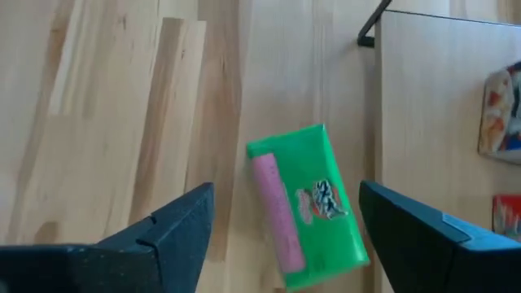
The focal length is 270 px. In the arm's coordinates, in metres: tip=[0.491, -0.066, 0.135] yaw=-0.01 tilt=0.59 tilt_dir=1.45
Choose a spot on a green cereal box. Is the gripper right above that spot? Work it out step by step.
Green cereal box: at (308, 206)
Where the gripper would land: (279, 195)
Gap right in the picture: about 0.015 m
Gap up in the picture: about -0.005 m
Picture right, in the arm's axes = (cos(yaw), sin(yaw)) = (cos(-0.01), sin(-0.01)) = (1.000, -0.010)
Picture up, in the arm's axes = (-sin(yaw), cos(yaw)) = (0.010, 1.000)
Move = gap right * picture right + gap up * picture up = 0.015 * (1.000, -0.010) + (-0.005) * (0.010, 1.000) = (0.015, -0.005) m
Goal = tip + move = (0.491, -0.066) + (0.015, -0.005) = (0.506, -0.071) m
Length of the move = sqrt(0.015^2 + (-0.005)^2) = 0.016 m
Lined up (within 0.02 m)? 0.016 < 0.02, so yes
